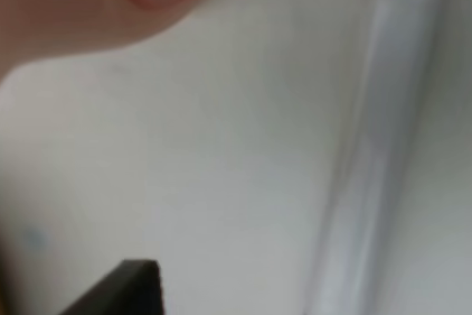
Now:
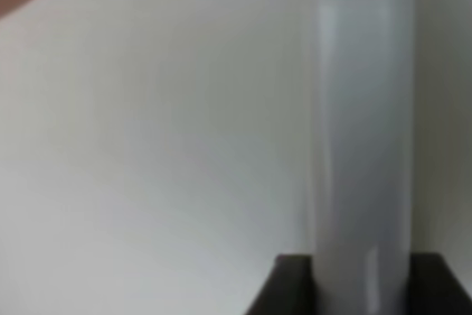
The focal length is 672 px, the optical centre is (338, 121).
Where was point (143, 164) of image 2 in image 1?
[216, 145]
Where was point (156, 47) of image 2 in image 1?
[237, 57]
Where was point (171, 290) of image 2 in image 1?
[225, 249]
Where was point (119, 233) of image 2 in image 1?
[190, 199]
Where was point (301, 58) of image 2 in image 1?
[343, 73]
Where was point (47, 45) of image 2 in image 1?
[158, 49]
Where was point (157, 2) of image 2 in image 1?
[242, 24]
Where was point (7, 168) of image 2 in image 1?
[113, 141]
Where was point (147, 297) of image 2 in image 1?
[204, 254]
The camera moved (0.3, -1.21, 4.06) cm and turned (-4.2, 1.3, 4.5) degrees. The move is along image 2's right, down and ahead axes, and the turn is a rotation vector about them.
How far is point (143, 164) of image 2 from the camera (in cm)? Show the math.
Match in image 1: (216, 145)
Lens distortion: small
With the camera's turn undone = (216, 145) rotated by (4.2, -1.3, -4.5) degrees = (201, 106)
Disparity in x = 201 - 143 = 58 px
Pixels from centre = 201 - 338 = -137 px
Depth = (focal length * move right - pixels from centre * move ahead) / disparity = (672 * 0.3 - (-137) * 4.06) / 58 = (201.6 - (-556.22)) / 58 = 757.82 / 58 = 13.1 cm
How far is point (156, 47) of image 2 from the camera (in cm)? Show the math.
Match in image 1: (237, 57)
Lens distortion: small
With the camera's turn undone = (237, 57) rotated by (4.2, -1.3, -4.5) degrees = (214, 15)
Disparity in x = 214 - 156 = 58 px
Pixels from centre = 214 - 338 = -124 px
Depth = (focal length * move right - pixels from centre * move ahead) / disparity = (672 * 0.3 - (-124) * 4.06) / 58 = (201.6 - (-503.44)) / 58 = 705.04 / 58 = 12.2 cm
